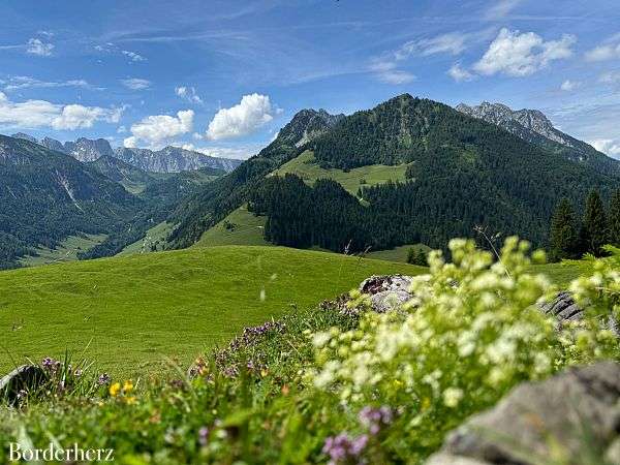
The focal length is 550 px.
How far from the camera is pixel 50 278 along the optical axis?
59.4m

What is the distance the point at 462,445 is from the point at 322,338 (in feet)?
5.68

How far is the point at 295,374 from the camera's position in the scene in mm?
12266

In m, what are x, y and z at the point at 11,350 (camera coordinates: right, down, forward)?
(-18.30, 7.26, 33.50)

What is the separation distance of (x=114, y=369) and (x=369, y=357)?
24.3m

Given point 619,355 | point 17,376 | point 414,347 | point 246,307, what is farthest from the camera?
point 246,307

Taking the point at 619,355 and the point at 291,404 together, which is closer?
the point at 291,404

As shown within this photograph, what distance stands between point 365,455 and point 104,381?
9281 mm

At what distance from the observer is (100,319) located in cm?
4372

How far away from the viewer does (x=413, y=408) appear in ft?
18.0

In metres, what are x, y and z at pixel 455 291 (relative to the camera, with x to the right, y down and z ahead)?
(1.54, 0.63, 5.80)

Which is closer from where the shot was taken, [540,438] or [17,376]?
[540,438]

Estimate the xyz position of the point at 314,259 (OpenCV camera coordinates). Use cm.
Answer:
(67, 393, 7838)

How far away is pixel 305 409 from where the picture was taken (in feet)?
19.5

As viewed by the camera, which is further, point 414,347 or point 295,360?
point 295,360

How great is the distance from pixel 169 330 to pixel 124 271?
87.4ft

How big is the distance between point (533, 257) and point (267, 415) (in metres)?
2.97

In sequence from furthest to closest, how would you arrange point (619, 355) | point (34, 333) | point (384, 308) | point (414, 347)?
point (34, 333) > point (384, 308) > point (619, 355) > point (414, 347)

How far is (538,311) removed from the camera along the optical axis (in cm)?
483

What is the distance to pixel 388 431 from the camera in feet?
15.6

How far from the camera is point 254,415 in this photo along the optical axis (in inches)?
209

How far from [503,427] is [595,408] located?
654mm

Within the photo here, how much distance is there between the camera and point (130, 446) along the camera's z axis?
501cm
